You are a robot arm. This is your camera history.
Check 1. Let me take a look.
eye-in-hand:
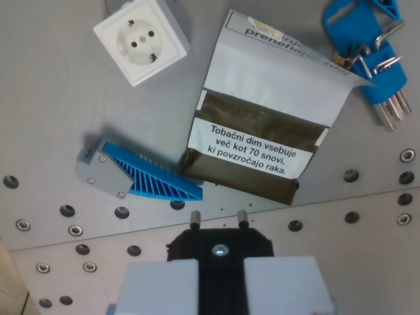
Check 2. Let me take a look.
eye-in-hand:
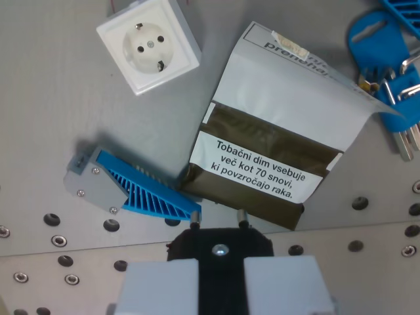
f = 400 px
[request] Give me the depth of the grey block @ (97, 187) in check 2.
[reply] From where the picture was taken, the grey block @ (97, 187) in check 2 is about 38 centimeters away.
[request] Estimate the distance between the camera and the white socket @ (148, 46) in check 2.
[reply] The distance between the camera and the white socket @ (148, 46) in check 2 comes out to 33 centimeters.
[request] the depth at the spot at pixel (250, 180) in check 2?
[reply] The scene depth at the spot at pixel (250, 180) in check 2 is 41 centimeters.
